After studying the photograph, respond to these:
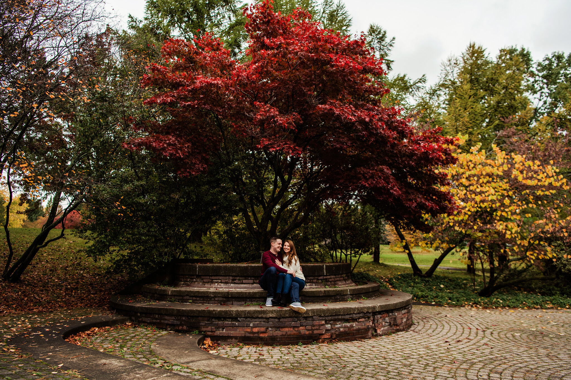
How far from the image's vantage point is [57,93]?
8.12 metres

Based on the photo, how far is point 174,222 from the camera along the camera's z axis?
765 centimetres

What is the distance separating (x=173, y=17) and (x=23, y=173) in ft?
45.0

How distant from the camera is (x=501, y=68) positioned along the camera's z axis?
21625 millimetres

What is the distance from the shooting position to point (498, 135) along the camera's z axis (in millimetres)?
17719

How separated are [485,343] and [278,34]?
7.49 meters

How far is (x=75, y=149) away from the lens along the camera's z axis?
8.41 metres

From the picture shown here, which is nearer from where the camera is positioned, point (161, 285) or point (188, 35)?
point (161, 285)

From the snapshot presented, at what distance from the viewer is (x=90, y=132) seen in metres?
7.90

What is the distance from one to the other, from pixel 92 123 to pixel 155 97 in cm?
165

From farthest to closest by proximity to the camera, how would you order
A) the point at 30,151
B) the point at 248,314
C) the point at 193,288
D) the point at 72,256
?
the point at 72,256 > the point at 30,151 > the point at 193,288 > the point at 248,314

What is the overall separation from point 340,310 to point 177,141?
15.0 ft

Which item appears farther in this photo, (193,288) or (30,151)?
(30,151)

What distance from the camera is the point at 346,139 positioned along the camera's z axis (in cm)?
699

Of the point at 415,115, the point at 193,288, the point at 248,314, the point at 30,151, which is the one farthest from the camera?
the point at 415,115

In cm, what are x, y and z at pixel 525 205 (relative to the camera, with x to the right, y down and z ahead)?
(756, 50, 1116)

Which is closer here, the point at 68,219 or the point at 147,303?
the point at 147,303

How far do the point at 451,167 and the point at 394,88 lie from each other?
10.4 meters

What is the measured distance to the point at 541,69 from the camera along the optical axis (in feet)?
84.8

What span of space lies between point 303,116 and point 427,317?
584 cm

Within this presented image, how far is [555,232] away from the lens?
37.1ft

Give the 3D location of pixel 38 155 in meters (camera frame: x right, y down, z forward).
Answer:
(-6.62, -0.93, 9.49)

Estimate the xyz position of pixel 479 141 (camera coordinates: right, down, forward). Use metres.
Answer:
(10.79, -2.71, 19.62)
